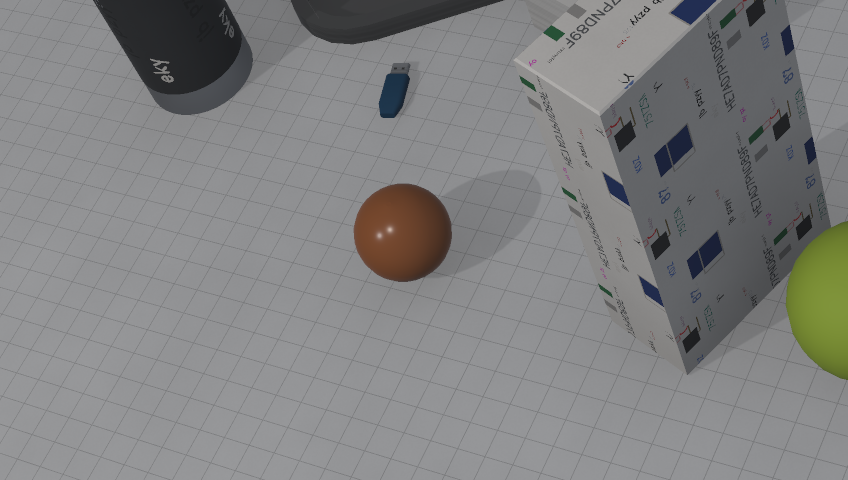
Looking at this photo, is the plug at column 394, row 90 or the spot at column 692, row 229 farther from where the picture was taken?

Of the plug at column 394, row 90 and the spot at column 692, row 229, the one farther from the camera is the plug at column 394, row 90.

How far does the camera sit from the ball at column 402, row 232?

The depth of the ball at column 402, row 232 is 796 mm.

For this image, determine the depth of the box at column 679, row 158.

The estimated depth of the box at column 679, row 158 from the camera is 682 mm.

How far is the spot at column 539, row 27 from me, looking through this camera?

The spot at column 539, row 27 sits 883 mm from the camera.

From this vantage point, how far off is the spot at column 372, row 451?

Judging by eye, the spot at column 372, row 451 is 784 mm from the camera.

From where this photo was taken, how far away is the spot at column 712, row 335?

Relative to the camera, the spot at column 712, row 335 sits at a depth of 761 mm.

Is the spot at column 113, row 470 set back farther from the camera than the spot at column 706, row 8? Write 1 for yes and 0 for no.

1

